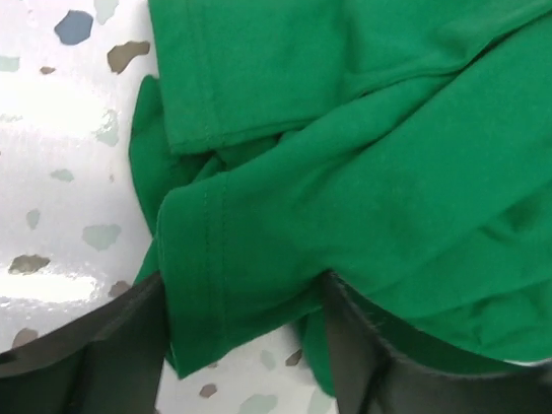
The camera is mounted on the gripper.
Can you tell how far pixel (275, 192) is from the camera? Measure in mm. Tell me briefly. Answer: The distance between the lens and pixel (275, 192) is 149mm.
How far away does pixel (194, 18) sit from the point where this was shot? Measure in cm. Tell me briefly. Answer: Pixel (194, 18) is at a depth of 16.2cm.
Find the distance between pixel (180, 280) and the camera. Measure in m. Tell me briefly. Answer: Pixel (180, 280) lies at roughly 0.141m from the camera.
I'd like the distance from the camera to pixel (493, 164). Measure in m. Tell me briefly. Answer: From the lens, pixel (493, 164) is about 0.155m away.
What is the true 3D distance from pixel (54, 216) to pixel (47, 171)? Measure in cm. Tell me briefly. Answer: In the real scene, pixel (54, 216) and pixel (47, 171) are separated by 1.8cm, point to point.
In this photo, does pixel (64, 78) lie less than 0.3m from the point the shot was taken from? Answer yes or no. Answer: yes
